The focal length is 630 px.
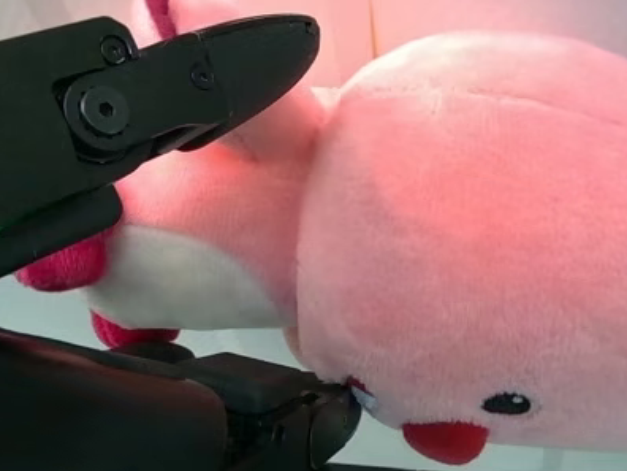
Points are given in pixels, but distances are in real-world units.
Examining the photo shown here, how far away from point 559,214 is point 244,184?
6.0 centimetres

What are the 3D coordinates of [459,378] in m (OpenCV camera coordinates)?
(0.029, 0.029, 0.129)

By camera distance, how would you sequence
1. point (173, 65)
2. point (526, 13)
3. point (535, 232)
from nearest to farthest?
1. point (173, 65)
2. point (535, 232)
3. point (526, 13)

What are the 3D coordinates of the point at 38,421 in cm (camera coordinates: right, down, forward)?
(-2.8, 1.9, 6.1)

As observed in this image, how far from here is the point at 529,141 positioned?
0.12m

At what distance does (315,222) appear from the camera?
129 millimetres

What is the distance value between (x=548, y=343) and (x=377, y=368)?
33 millimetres

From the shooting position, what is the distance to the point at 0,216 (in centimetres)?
7.0

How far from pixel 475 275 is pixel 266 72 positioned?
53 mm

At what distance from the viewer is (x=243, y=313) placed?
0.14 meters

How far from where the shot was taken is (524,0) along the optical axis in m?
0.17

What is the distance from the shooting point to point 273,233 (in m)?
0.13

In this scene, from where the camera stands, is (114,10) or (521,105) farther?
(114,10)

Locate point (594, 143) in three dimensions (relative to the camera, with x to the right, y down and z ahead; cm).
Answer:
(5.0, -1.6, 11.9)

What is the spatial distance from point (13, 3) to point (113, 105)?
0.424 feet

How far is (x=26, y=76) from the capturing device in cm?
7.4

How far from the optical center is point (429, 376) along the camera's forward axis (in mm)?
130

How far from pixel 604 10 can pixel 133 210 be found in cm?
13.0

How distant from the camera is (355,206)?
12.4cm

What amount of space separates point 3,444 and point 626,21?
0.579 feet

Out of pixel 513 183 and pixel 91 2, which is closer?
pixel 513 183

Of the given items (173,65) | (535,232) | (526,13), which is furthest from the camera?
(526,13)

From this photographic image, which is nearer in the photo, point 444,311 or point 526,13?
point 444,311
